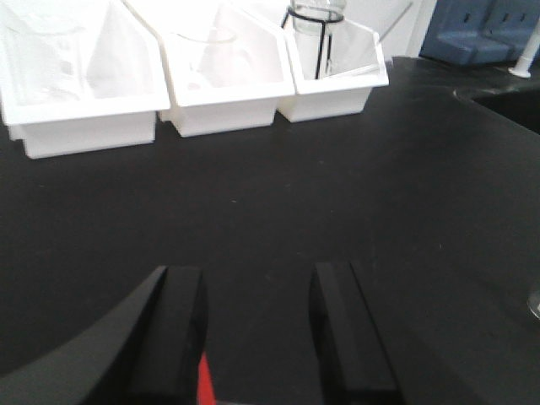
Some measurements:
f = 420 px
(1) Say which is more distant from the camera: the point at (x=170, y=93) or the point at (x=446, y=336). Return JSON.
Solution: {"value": "point at (x=170, y=93)"}
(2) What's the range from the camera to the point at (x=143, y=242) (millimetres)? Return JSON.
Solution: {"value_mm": 358}
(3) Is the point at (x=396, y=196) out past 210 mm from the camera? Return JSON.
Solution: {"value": true}
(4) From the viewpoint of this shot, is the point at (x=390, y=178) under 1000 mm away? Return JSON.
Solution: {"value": true}
